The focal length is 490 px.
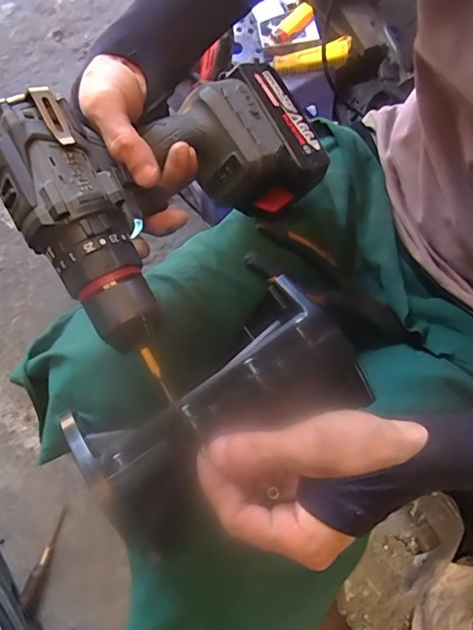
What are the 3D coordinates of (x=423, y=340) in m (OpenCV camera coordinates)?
(0.171, 0.024, 0.448)

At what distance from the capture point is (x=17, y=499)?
77.2 centimetres

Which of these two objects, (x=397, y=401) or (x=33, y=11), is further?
(x=33, y=11)

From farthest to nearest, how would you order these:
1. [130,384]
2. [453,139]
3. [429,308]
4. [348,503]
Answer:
[429,308] > [453,139] > [130,384] > [348,503]

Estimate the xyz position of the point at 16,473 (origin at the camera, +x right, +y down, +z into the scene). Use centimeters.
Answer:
(-35.7, 25.7, 79.2)

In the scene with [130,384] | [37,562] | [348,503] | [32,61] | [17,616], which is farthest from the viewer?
[32,61]

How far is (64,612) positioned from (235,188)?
2.256 feet

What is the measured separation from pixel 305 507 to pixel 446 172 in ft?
1.029

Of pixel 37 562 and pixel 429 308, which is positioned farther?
pixel 37 562

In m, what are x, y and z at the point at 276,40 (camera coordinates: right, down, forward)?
(0.062, -0.424, 0.753)

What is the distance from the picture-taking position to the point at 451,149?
40.7cm

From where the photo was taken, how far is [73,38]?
1.085m

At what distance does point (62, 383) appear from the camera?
363 mm

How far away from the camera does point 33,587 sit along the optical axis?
735mm

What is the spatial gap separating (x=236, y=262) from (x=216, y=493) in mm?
208

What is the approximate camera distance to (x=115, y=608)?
2.449 ft

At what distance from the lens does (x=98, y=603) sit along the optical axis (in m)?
0.746

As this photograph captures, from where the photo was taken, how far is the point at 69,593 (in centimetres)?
74.4

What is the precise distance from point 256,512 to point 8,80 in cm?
112.8

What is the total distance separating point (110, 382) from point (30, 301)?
0.590 m

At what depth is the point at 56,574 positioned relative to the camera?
2.457 ft

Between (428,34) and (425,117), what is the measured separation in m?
0.074

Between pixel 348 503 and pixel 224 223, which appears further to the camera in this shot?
pixel 224 223
